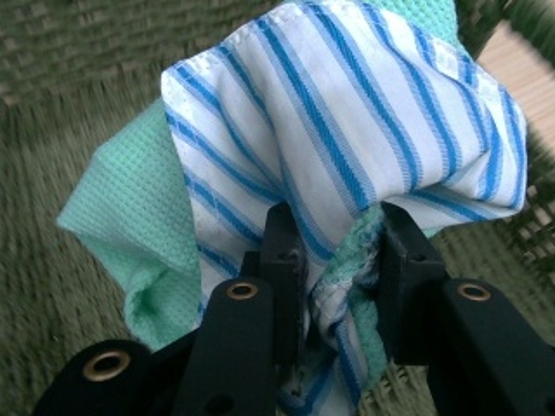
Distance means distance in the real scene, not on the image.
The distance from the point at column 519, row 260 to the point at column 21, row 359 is 26.6cm.
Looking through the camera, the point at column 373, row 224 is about 8.8cm away.
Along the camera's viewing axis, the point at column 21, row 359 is 18.4cm out.
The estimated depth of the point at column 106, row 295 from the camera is 22.2cm.
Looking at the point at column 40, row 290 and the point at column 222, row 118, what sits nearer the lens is the point at column 222, row 118.
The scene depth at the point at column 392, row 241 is 8.2cm.
